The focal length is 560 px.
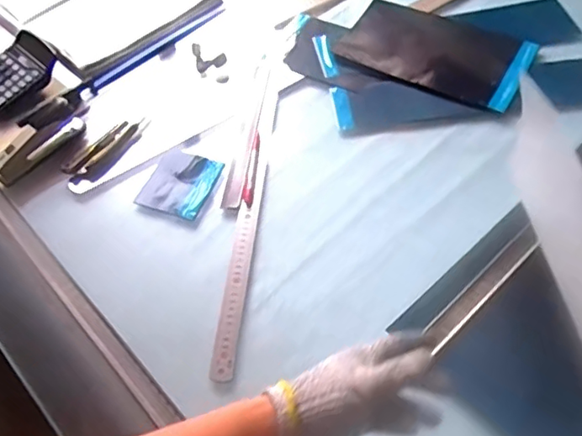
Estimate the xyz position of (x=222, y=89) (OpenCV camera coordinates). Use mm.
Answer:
(-117, -219, 947)

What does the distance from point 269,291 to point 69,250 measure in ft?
0.94

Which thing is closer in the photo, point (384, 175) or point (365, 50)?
point (384, 175)

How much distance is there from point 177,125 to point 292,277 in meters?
0.33

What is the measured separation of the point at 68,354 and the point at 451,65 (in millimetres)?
731

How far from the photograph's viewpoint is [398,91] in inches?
36.06

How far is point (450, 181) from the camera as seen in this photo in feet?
2.61

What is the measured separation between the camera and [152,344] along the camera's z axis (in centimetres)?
68.1

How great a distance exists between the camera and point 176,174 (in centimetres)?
82.4

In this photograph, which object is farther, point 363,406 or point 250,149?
point 250,149

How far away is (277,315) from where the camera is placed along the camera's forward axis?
0.69m

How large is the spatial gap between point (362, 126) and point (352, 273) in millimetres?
256

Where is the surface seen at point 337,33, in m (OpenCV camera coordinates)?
(0.083, -0.330, 0.999)

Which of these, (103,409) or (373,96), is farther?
(373,96)

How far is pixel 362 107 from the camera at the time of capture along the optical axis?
89.2 cm

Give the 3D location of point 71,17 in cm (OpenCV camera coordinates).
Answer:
(-43.5, -39.9, 109.6)

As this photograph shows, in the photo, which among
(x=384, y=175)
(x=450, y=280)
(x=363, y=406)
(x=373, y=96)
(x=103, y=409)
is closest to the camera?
(x=363, y=406)

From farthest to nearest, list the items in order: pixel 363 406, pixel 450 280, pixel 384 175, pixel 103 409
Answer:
pixel 384 175
pixel 450 280
pixel 103 409
pixel 363 406

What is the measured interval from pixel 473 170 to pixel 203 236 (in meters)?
0.40

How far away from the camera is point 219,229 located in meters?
0.75

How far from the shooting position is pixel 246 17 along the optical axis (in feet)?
3.44

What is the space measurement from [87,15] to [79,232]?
21.70 inches

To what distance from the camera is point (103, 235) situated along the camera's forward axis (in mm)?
770
